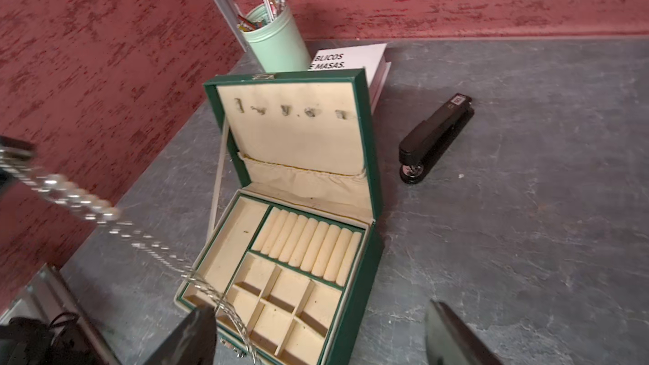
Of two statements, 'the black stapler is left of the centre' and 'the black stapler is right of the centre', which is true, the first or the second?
the second

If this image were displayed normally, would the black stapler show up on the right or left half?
right

